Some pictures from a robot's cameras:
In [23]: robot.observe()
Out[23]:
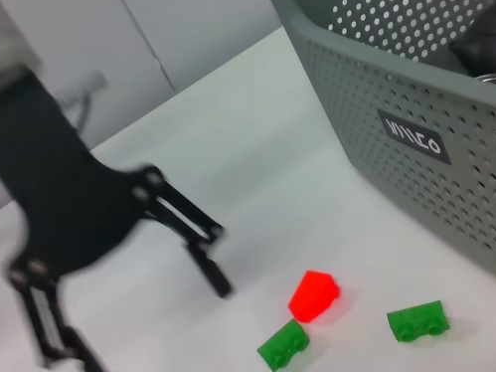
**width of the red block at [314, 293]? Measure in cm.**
2.5 cm or so.

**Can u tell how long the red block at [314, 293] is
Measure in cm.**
I'd guess 3.7 cm.

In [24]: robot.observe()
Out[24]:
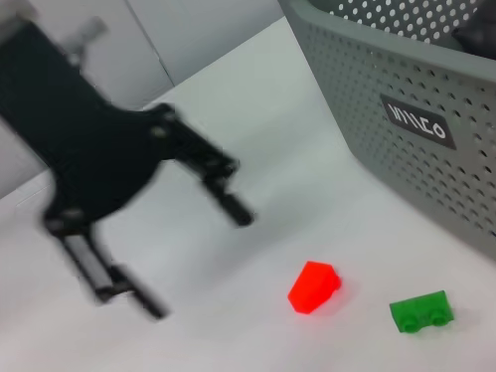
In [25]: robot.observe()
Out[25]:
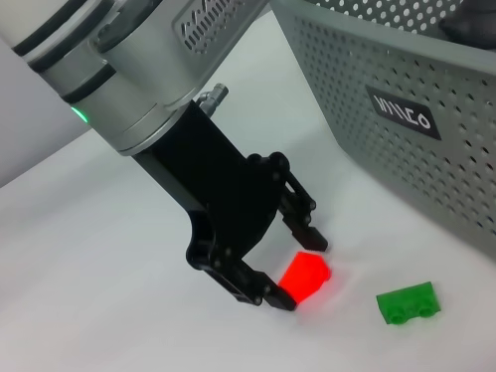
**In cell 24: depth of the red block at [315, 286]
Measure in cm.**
It's roughly 39.0 cm from the lens.

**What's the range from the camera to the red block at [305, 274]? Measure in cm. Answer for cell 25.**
Roughly 39.0 cm from the viewpoint.

